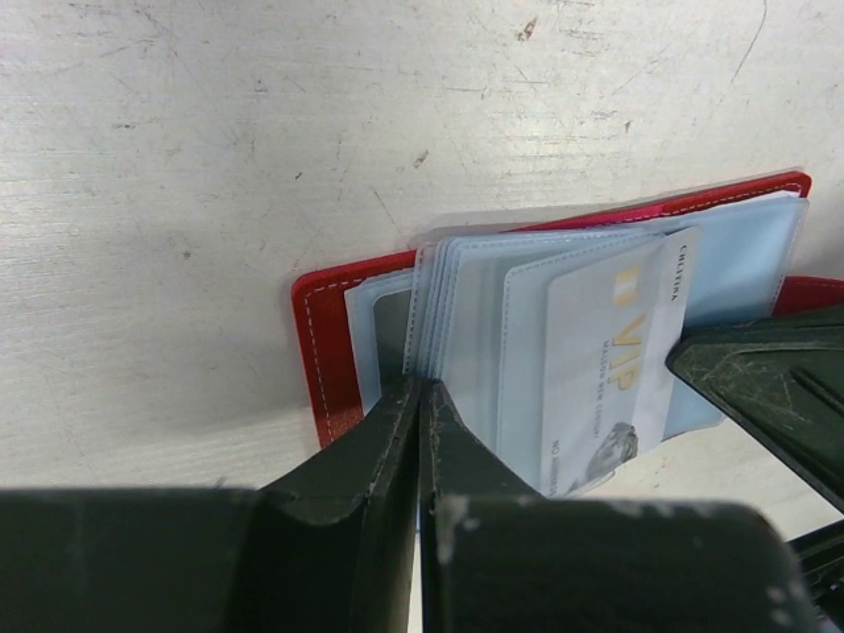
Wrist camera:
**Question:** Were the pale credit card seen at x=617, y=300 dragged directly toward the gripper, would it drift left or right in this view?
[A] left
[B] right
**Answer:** A

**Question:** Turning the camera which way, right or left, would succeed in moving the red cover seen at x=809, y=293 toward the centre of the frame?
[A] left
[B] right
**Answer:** B

